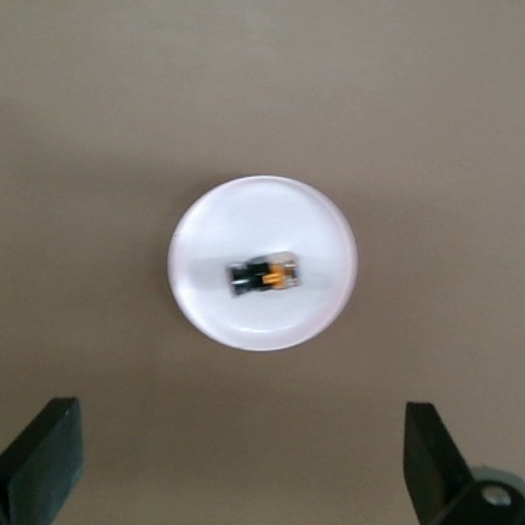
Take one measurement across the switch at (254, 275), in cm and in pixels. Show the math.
Actual size ≈ 6.8 cm
Endpoints: (229, 281), (296, 267)
Size in pixels = √((296 - 229)² + (281 - 267)²) = 68 px
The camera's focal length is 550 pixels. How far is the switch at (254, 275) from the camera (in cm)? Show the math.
Distance from the camera = focal length × actual size / size in pixels = 550 × 6.8 / 68 = 55.0 cm
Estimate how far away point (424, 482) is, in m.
0.129
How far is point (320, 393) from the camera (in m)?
0.613
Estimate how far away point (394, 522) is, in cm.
65.3
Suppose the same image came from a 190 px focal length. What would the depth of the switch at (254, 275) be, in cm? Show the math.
Distance from the camera = focal length × actual size / size in pixels = 190 × 6.8 / 68 = 19.0 cm
